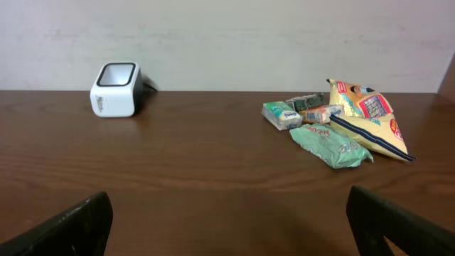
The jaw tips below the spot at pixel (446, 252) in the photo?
no

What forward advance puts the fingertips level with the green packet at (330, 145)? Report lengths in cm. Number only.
24

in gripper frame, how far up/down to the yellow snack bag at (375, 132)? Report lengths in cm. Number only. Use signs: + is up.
-8

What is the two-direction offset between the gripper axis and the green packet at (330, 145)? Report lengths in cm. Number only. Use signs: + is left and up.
[-16, -10]

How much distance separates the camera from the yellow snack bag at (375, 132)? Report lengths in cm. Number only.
35

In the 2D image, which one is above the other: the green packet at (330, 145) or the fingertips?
the green packet at (330, 145)

